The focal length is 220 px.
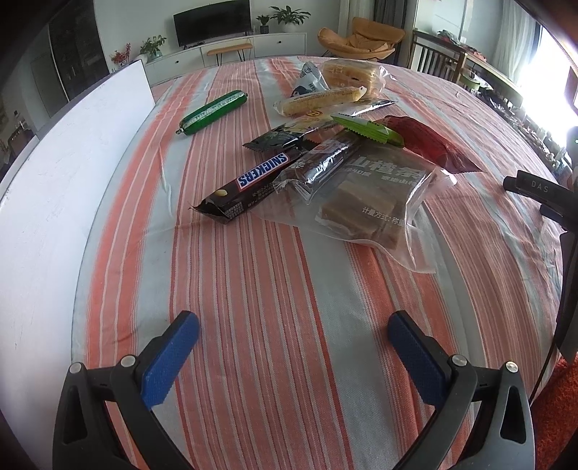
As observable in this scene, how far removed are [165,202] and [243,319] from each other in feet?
0.376

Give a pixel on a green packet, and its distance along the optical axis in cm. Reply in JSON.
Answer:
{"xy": [367, 128], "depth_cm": 15.2}

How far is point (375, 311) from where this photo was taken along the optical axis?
0.377ft

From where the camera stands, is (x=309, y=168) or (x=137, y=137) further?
(x=137, y=137)

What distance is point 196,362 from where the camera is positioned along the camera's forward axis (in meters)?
0.101

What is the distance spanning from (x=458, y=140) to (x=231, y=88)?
34.8 cm

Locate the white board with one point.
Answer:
[54, 188]

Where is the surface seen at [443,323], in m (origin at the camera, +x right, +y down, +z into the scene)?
(0.093, 0.046, 0.108)

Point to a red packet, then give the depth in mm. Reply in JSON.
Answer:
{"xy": [430, 145], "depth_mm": 136}

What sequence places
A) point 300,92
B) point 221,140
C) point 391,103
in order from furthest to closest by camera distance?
point 391,103 > point 300,92 > point 221,140

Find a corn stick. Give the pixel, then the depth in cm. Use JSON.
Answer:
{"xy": [320, 101], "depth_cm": 20.3}

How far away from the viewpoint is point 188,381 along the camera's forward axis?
0.312ft

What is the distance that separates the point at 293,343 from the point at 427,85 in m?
0.613

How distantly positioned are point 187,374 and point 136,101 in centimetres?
34.9

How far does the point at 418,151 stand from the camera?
5.98 inches

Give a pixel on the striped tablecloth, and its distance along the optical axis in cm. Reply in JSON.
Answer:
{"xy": [253, 289], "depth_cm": 12.2}

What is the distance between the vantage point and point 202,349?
105mm

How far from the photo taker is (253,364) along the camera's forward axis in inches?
4.01

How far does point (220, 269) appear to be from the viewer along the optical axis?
0.421 ft

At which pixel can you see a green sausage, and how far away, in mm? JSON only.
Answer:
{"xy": [213, 111], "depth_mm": 206}

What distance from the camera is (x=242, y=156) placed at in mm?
181

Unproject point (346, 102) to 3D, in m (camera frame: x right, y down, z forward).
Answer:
(0.059, -0.160, 0.201)

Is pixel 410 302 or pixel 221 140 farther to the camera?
pixel 221 140
